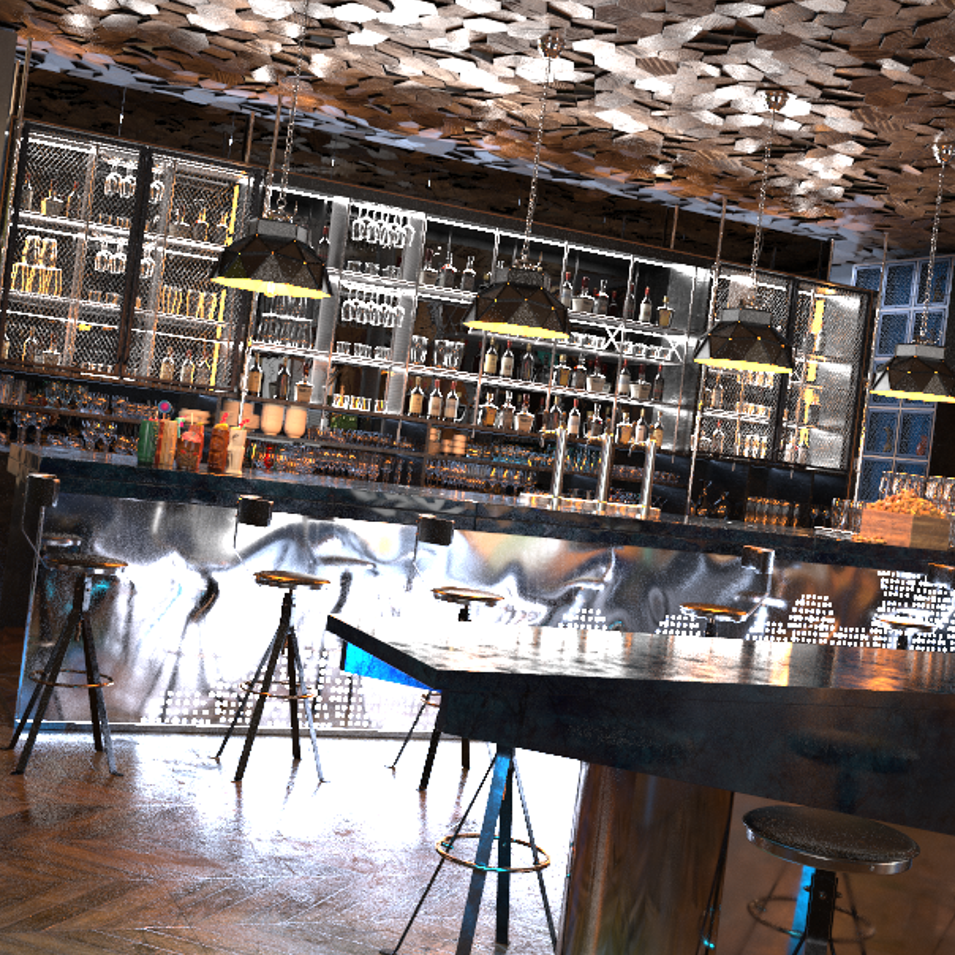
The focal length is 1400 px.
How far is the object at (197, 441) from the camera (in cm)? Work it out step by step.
Edges: (199, 411), (194, 471)
True span ≈ 28.4 cm
Apparent span = sqrt((199 - 194)^2 + (471 - 411)^2) = 60 px
Distance = focal length * true span / apparent span = 1400 * 28.4 / 60 = 662.7 cm
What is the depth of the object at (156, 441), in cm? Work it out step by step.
Edges: (155, 409), (154, 466)
True span ≈ 26.1 cm
Apparent span = sqrt((155 - 154)^2 + (466 - 409)^2) = 57 px
Distance = focal length * true span / apparent span = 1400 * 26.1 / 57 = 641.1 cm
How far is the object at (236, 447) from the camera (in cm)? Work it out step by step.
Edges: (239, 425), (233, 475)
True span ≈ 23.4 cm
Apparent span = sqrt((239 - 233)^2 + (475 - 425)^2) = 50 px
Distance = focal length * true span / apparent span = 1400 * 23.4 / 50 = 655.2 cm
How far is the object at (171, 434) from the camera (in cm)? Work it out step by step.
Edges: (167, 400), (165, 469)
True span ≈ 32.0 cm
Apparent span = sqrt((167 - 165)^2 + (469 - 400)^2) = 69 px
Distance = focal length * true span / apparent span = 1400 * 32.0 / 69 = 649.3 cm
